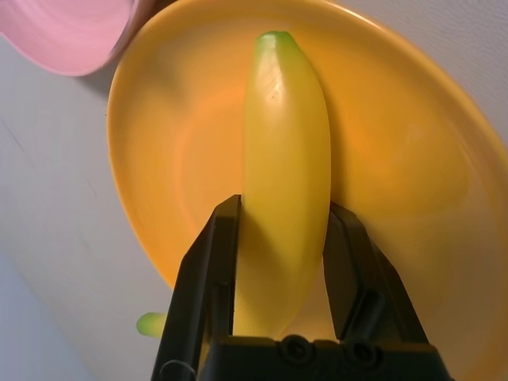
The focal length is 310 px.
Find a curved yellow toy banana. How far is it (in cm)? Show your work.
Position in the image: (286, 180)
Edge pixels: (244, 182), (329, 187)
Size in the image = sqrt((329 - 244)**2 + (187 - 182)**2) = 85 px
Physical size ~ 2.9 cm
Depth = focal length * physical size / size in the image = 310 * 2.9 / 85 = 10.6 cm
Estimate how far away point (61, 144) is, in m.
0.250
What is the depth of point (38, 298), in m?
0.480
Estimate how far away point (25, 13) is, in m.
0.168
